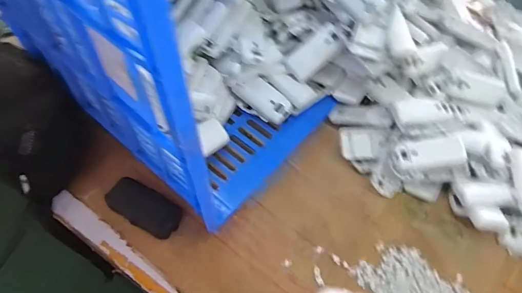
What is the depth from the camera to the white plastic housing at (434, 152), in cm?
56.8
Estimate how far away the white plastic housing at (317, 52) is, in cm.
61.4
